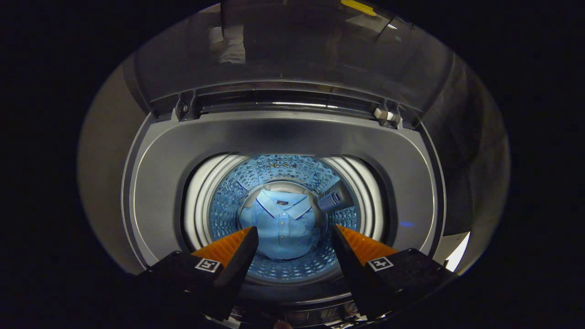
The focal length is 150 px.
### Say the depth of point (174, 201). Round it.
About 0.15 metres

